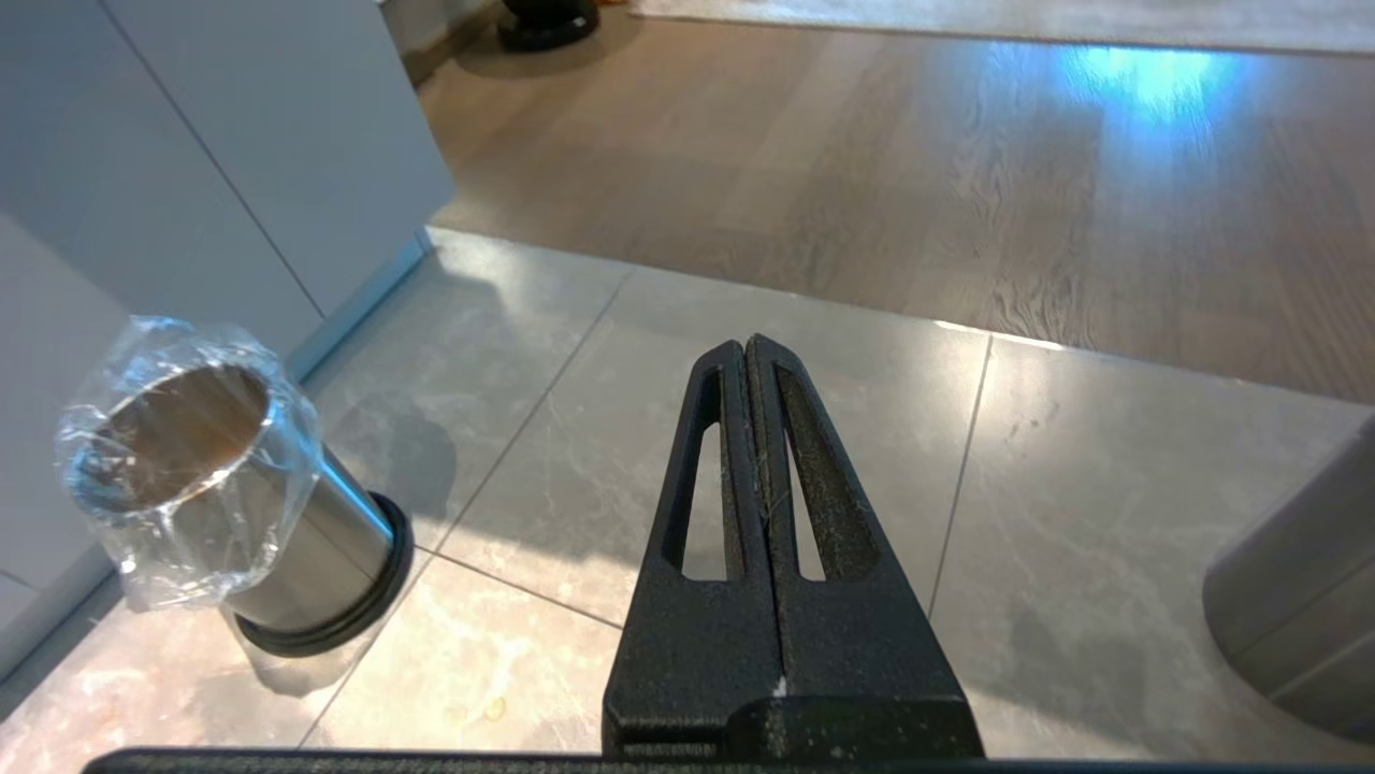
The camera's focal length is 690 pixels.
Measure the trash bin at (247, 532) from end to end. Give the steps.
Physical size ~ 37.2 cm
Edges: (120, 376), (339, 644)
Apparent size = sqrt((339 - 120)**2 + (644 - 376)**2) = 346 px
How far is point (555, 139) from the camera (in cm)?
149.4
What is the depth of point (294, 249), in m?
0.96
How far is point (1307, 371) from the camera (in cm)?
89.7
